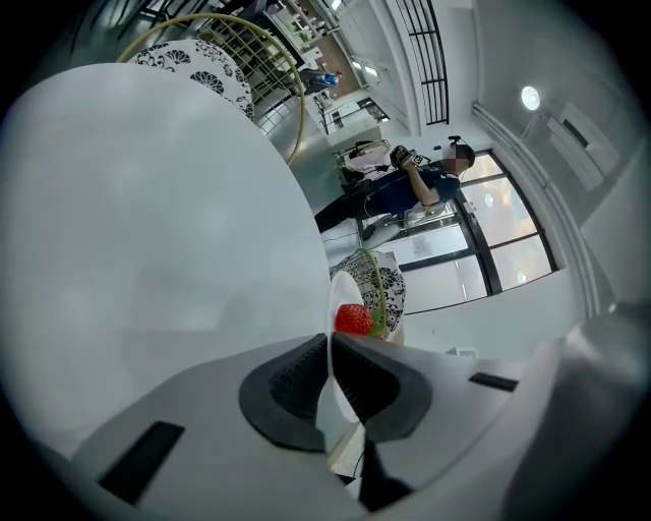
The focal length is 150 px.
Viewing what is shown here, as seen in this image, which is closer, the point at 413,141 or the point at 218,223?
the point at 218,223

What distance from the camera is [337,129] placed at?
161.06 inches

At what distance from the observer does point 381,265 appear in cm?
52.2

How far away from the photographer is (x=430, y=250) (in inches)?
116.44

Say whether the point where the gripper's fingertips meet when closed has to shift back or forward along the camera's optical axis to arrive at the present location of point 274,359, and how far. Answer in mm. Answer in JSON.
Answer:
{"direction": "back", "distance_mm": 41}

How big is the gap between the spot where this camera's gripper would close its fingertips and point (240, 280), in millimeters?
107

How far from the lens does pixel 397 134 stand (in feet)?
11.70

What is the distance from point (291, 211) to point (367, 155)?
167.00 inches

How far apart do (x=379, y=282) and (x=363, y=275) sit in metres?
0.08

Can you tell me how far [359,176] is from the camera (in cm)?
355.1

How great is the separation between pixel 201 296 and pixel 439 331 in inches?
133.52

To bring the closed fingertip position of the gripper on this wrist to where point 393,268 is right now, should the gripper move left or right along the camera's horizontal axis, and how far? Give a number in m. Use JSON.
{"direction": "right", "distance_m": 0.209}

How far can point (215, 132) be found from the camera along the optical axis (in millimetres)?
135

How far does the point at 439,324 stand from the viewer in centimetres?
237.0

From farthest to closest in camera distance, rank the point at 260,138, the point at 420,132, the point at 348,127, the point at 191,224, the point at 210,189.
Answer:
the point at 348,127 > the point at 420,132 > the point at 260,138 > the point at 210,189 > the point at 191,224

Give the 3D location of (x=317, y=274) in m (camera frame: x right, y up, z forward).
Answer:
(-0.018, -0.030, 0.287)

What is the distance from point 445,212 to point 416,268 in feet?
4.91

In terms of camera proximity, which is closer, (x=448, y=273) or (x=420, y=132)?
(x=448, y=273)

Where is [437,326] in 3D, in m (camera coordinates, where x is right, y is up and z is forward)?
(2.059, -1.265, 2.376)

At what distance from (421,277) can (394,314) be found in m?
3.07

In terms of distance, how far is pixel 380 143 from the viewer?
3371 mm

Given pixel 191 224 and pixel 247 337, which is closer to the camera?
pixel 191 224

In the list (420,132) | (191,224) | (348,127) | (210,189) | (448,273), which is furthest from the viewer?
(348,127)

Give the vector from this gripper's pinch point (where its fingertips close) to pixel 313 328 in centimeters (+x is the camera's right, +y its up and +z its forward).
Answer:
(-3.0, -5.8, 12.3)

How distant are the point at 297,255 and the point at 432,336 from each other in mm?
3268

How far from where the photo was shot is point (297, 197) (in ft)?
0.94

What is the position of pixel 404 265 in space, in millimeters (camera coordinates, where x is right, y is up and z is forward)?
(1676, -145, 3148)
